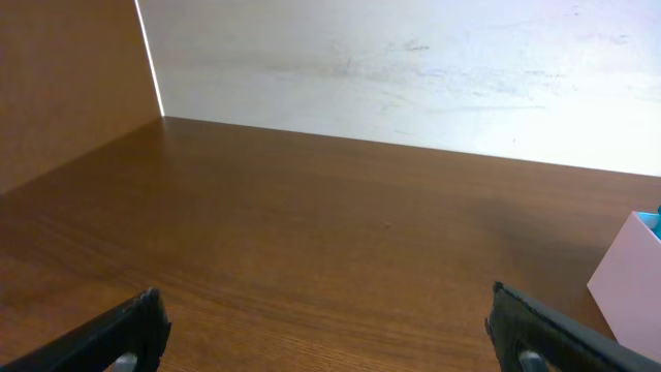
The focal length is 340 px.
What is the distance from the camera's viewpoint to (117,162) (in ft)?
1.810

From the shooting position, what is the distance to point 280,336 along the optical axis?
11.21 inches

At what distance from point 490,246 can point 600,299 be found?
0.108 metres

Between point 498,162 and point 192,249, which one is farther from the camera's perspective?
point 498,162

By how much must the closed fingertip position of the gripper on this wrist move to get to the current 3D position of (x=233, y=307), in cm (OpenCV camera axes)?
(-8.9, 7.8, 21.4)

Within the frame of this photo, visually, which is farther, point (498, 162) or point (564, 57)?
point (498, 162)

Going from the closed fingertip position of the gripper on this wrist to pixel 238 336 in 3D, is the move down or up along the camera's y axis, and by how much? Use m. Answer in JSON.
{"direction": "down", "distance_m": 0.094}

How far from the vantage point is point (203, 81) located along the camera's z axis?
2.221ft

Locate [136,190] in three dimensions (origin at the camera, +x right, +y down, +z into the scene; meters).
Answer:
(-0.279, 0.006, 0.478)

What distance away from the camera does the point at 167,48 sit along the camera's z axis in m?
0.661

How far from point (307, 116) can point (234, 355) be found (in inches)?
18.71

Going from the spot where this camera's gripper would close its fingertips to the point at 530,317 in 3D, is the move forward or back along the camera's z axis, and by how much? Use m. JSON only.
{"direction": "back", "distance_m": 0.019}

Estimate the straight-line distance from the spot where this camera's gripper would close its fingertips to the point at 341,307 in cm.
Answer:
23.1

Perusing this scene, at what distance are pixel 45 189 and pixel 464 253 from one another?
57.2cm

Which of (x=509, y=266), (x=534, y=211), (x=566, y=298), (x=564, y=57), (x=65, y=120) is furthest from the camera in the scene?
(x=65, y=120)

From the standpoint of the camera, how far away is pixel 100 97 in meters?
0.592

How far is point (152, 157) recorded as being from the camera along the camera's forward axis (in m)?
0.569

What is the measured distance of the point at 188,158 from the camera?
0.568 metres

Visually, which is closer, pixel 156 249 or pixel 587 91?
pixel 156 249

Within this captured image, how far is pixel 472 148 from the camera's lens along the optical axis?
0.601m

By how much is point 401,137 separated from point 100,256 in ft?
1.622

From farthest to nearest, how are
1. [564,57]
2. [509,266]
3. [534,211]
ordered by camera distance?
1. [564,57]
2. [534,211]
3. [509,266]

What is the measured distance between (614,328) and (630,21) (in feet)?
1.375

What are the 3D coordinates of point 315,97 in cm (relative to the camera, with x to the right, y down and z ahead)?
(-3.0, -16.7, 63.1)

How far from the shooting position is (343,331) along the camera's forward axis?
29.0 cm

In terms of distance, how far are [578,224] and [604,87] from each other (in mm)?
234

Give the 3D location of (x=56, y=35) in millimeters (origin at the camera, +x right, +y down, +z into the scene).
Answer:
(-418, -229, 504)
